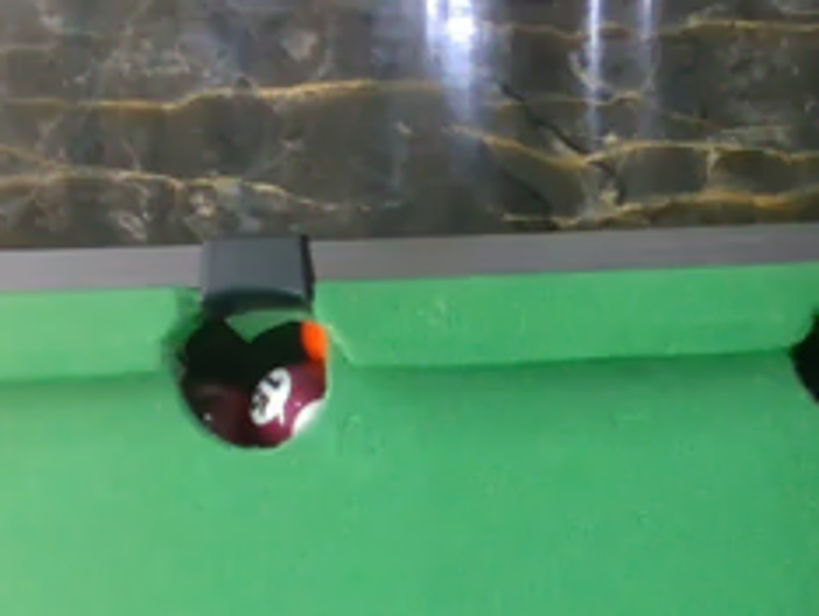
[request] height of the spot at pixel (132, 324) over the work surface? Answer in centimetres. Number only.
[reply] 7.0
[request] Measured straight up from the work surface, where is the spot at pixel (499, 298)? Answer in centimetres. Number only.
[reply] 7.0
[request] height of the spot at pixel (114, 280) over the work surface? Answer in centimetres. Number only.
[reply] 7.0
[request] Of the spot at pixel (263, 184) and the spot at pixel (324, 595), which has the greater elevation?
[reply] spot at pixel (324, 595)
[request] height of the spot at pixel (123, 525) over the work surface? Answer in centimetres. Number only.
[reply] 5.2
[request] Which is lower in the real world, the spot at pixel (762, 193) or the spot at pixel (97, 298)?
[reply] spot at pixel (762, 193)
